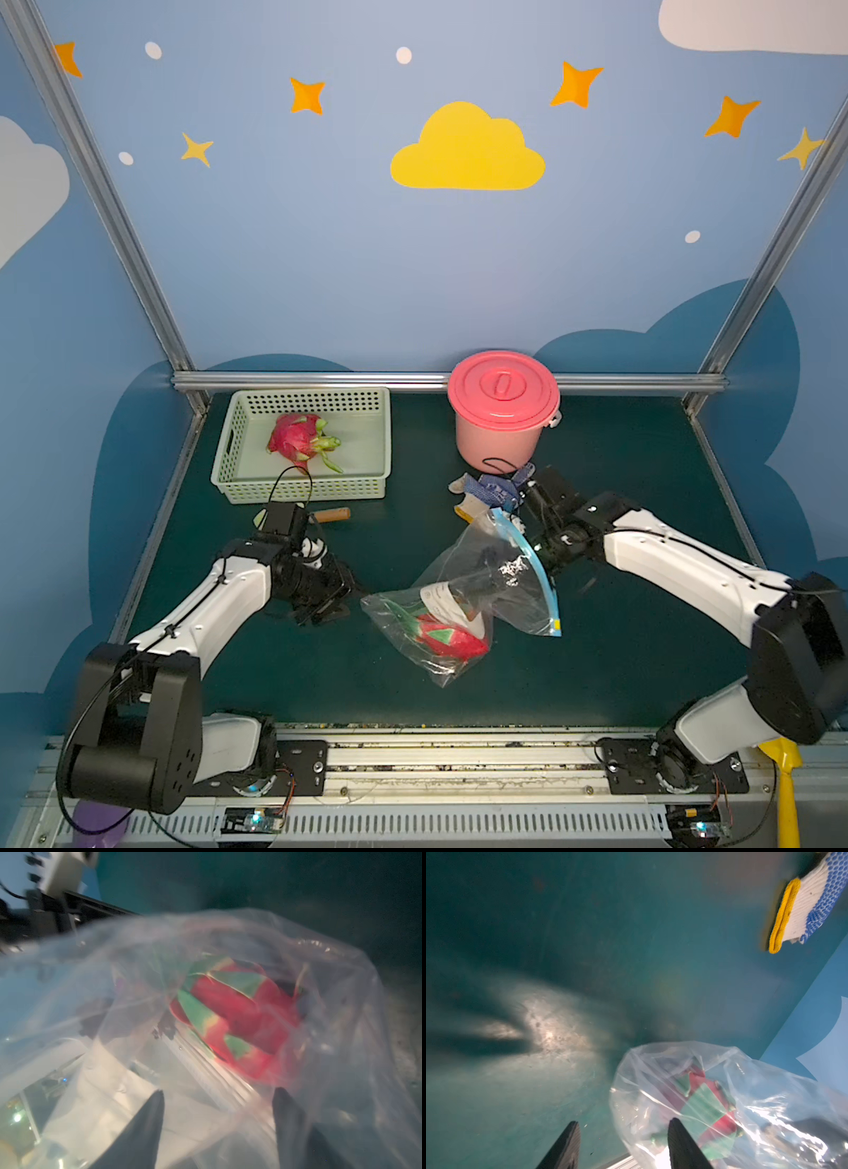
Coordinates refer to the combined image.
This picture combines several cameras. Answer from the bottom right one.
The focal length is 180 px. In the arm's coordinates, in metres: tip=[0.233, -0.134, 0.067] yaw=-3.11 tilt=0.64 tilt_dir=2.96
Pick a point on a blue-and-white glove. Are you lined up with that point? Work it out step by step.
Blue-and-white glove: at (805, 901)
Going straight down, the gripper lands at: (579, 1056)
Offset right in the picture ≈ 0.273 m
Offset up in the picture ≈ 0.085 m
Picture right, in the arm's axes = (cos(yaw), sin(yaw)) = (cos(-3.11), sin(-3.11)) = (-1.000, -0.032)
Picture up, in the arm's axes = (-sin(yaw), cos(yaw)) = (0.032, -1.000)
Move = offset right · picture right + offset up · picture up = 0.273 · (-1.000, -0.032) + 0.085 · (0.032, -1.000) = (-0.270, -0.094) m
New position = tip + move = (0.233, -0.134) + (-0.270, -0.094) = (-0.037, -0.228) m
Distance to move = √((-0.270)² + (-0.094)²) = 0.286 m
Lined up (within 0.02 m)? 0.286 ≥ 0.02, so no
